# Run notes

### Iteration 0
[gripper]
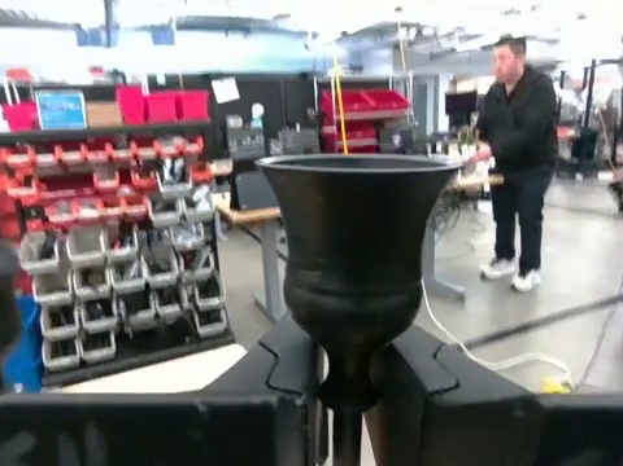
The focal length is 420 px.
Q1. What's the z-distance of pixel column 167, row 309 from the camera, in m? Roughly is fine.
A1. 2.1

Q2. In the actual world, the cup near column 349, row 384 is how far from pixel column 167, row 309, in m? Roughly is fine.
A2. 2.2

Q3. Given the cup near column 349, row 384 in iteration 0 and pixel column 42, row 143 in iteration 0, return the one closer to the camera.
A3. cup near column 349, row 384 in iteration 0


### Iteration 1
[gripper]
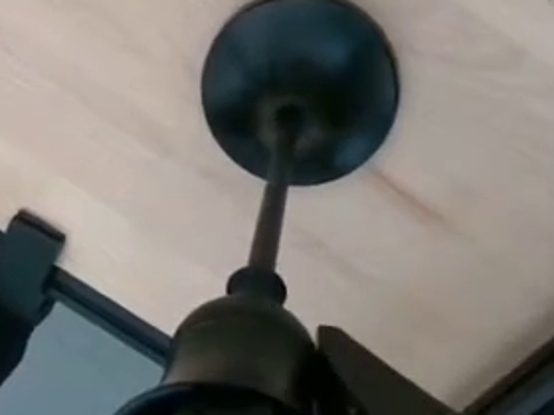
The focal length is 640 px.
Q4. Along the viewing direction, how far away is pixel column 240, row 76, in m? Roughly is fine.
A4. 0.2

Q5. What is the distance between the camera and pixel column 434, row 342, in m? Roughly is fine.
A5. 0.3

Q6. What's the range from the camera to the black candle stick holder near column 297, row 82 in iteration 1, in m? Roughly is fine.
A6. 0.2


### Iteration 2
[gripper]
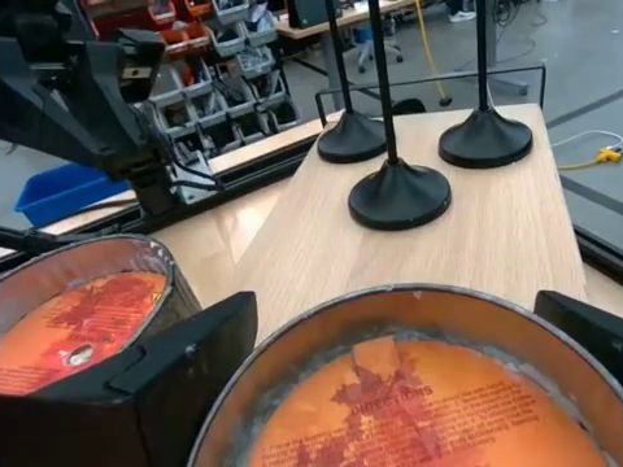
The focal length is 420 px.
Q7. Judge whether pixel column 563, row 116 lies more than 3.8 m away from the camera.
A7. no

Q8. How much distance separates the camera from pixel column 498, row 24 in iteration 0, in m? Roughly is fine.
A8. 5.3

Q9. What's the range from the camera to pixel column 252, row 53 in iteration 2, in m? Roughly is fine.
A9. 2.1

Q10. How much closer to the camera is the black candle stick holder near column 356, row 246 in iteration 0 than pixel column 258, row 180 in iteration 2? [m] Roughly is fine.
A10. 0.6

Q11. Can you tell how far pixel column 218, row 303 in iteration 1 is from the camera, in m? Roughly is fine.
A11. 0.1

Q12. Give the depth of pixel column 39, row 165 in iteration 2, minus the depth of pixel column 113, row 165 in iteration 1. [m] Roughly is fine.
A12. 3.2

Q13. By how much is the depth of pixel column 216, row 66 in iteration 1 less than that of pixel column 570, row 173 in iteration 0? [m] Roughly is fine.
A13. 5.8

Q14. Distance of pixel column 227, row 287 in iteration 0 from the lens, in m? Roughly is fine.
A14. 3.2

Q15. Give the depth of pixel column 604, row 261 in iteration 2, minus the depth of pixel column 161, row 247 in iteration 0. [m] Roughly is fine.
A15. -1.7

